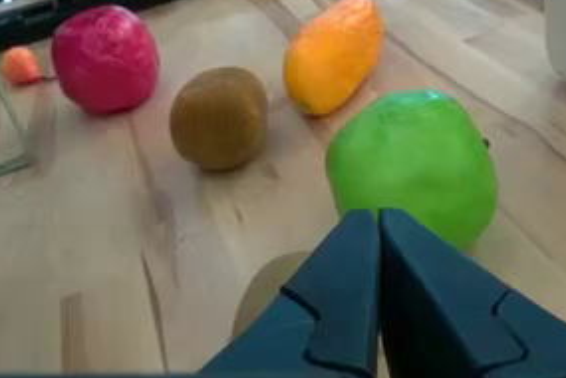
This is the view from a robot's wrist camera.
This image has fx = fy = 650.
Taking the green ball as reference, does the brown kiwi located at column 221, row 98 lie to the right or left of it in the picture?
Left.
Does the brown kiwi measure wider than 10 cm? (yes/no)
No.
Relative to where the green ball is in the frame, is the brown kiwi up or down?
Up.
